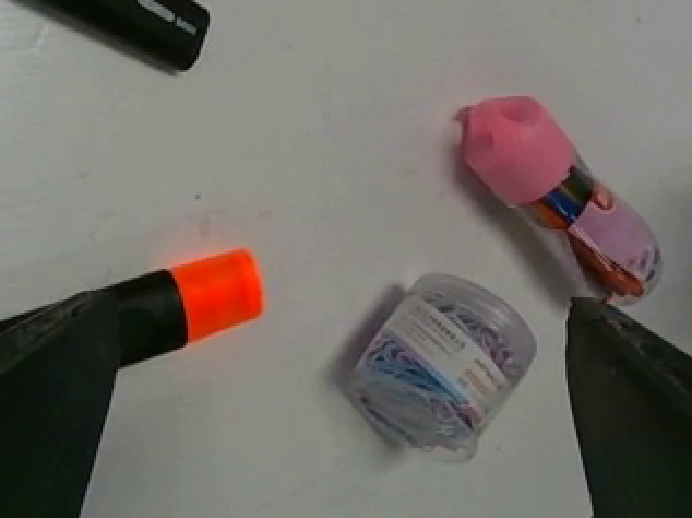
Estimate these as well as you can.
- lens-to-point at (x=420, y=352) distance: 13.0 in
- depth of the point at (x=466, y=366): 13.0 in
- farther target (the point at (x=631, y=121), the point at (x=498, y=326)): the point at (x=631, y=121)
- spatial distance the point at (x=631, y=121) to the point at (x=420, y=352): 9.5 in
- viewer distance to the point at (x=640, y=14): 19.5 in
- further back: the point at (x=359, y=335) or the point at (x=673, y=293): the point at (x=673, y=293)
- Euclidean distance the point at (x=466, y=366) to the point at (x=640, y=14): 11.0 in
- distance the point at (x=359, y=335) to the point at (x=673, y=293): 10.4 in
